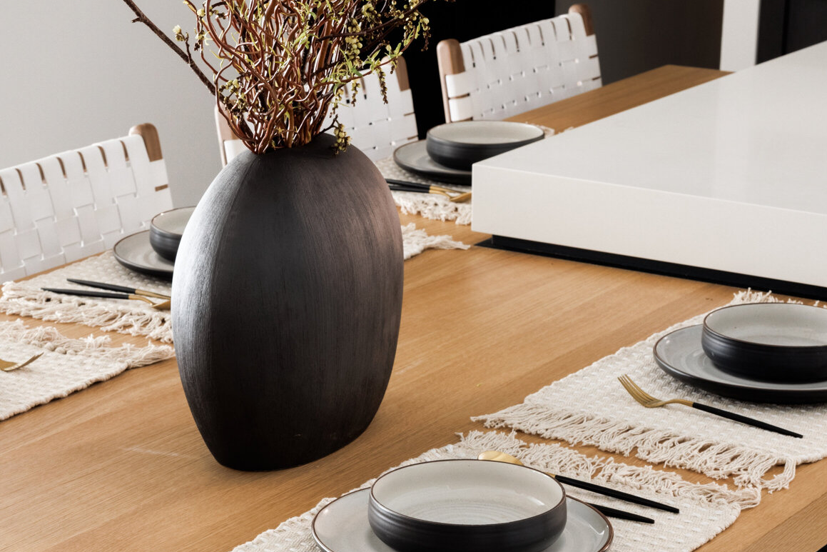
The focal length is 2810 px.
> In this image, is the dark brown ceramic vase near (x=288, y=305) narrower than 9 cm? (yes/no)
no
